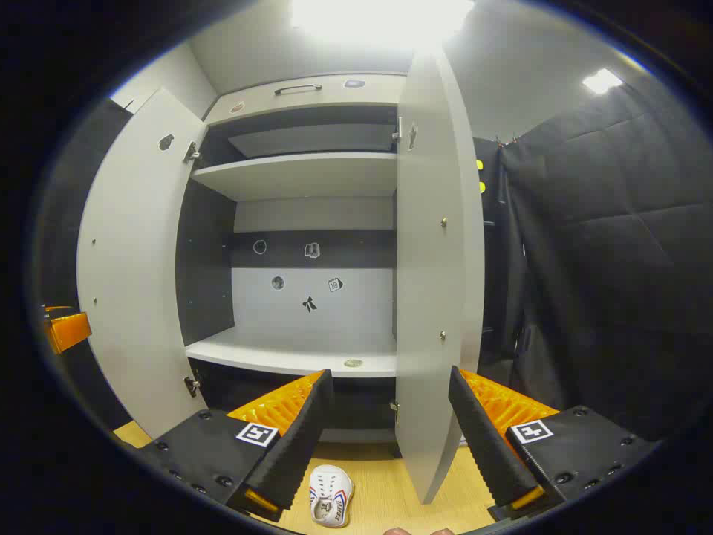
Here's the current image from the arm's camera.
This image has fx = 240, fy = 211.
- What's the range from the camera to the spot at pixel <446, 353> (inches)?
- 6.2in or so.
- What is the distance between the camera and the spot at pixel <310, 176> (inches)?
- I'd estimate 20.2in.
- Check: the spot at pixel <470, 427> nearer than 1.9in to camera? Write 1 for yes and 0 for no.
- 0
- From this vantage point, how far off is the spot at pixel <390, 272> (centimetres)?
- Its depth is about 66.6cm.
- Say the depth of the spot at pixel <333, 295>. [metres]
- Approximately 0.664m.
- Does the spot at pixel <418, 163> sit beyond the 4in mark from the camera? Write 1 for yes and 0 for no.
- 1
